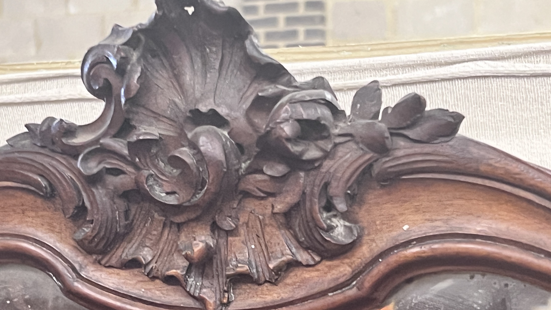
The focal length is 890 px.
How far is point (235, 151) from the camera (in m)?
0.823
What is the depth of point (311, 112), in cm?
79.7
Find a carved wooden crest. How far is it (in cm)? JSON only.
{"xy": [213, 151], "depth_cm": 80.8}
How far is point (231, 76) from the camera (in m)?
0.847
